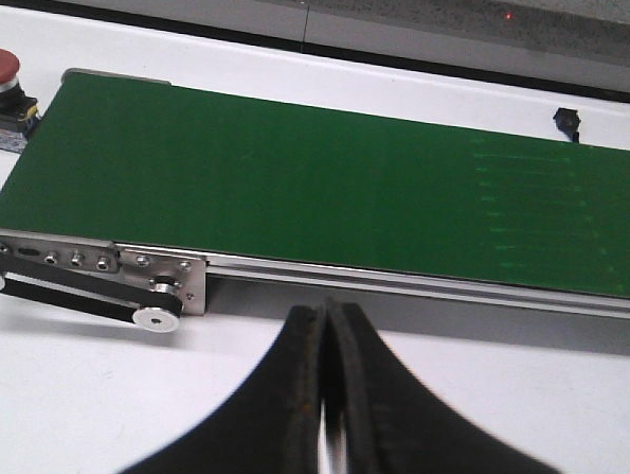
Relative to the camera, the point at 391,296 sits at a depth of 15.5 inches.
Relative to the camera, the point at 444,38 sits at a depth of 21.8 inches.
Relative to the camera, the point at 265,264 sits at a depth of 12.4 inches.
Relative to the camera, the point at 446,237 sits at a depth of 13.5 inches.
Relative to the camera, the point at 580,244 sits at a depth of 14.0 inches.
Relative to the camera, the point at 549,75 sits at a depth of 23.1 inches.
